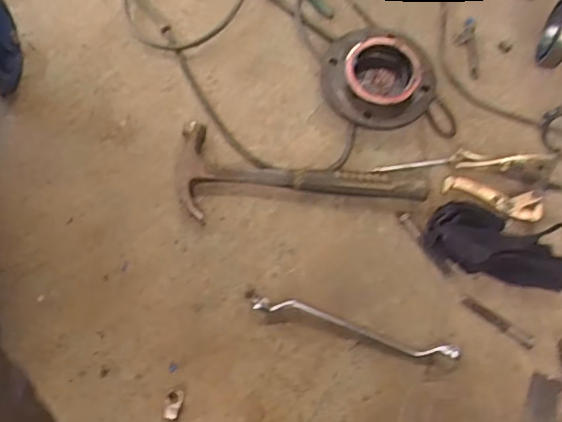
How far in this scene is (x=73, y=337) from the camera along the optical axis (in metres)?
0.658

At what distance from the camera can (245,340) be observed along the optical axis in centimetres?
66.4

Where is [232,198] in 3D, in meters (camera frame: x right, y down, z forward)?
(-0.062, -0.016, 0.722)

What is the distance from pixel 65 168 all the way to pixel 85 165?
25 mm

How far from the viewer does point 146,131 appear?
0.752m

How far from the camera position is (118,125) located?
0.755 m

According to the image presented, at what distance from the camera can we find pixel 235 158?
0.742 meters

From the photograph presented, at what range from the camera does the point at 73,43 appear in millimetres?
800

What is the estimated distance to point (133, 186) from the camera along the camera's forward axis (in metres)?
0.729

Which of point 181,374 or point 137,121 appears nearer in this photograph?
point 181,374

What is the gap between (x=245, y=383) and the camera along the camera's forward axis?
65.0 centimetres

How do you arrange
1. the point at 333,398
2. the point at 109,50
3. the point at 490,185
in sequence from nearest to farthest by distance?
the point at 333,398 → the point at 490,185 → the point at 109,50

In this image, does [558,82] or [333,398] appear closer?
[333,398]

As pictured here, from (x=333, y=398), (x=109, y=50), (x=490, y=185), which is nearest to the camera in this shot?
(x=333, y=398)

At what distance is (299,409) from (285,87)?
425mm

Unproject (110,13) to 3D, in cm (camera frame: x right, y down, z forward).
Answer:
(-25.0, -29.0, 81.9)

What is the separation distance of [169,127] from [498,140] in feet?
1.471

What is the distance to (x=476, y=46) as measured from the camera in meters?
0.809

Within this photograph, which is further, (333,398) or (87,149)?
(87,149)

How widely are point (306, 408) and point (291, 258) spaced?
7.02 inches

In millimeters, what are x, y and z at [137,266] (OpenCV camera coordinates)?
(-177, 69, 692)

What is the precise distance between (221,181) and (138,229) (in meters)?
0.121

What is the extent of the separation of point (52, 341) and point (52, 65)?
384mm
